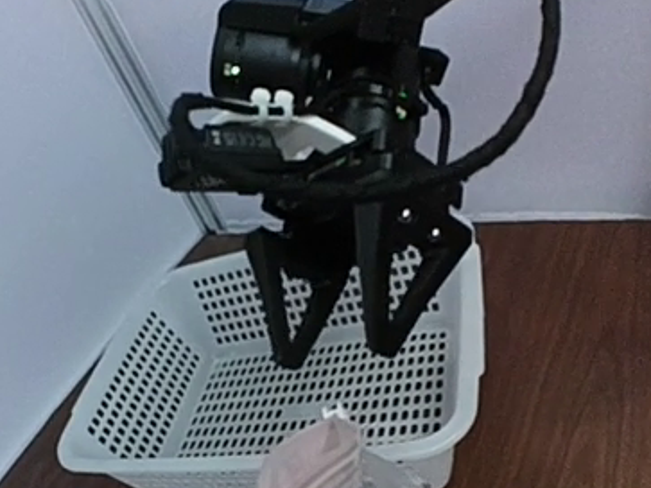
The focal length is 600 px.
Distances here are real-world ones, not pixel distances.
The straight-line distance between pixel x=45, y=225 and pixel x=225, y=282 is 11.6 inches.
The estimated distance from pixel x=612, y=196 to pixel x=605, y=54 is 6.8 inches.
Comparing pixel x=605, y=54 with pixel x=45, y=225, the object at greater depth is pixel x=45, y=225.
